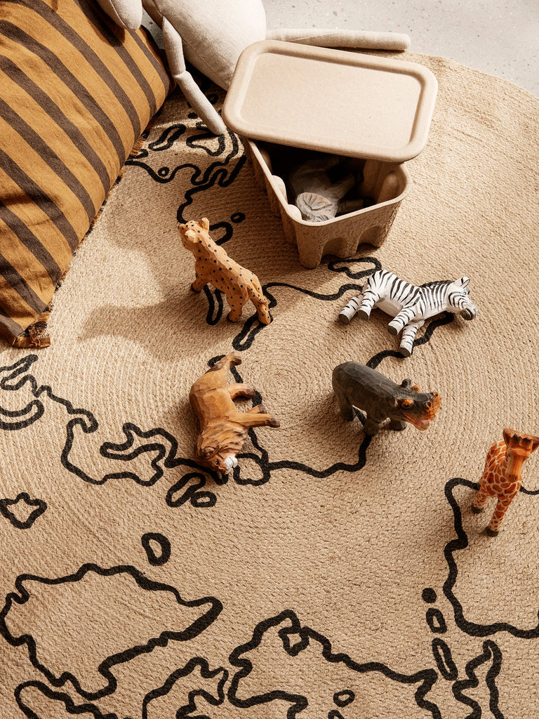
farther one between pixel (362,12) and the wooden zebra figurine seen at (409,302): Pixel (362,12)
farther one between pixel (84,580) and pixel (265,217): Pixel (265,217)
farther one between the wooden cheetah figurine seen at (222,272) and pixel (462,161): Pixel (462,161)
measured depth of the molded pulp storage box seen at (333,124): 94 cm
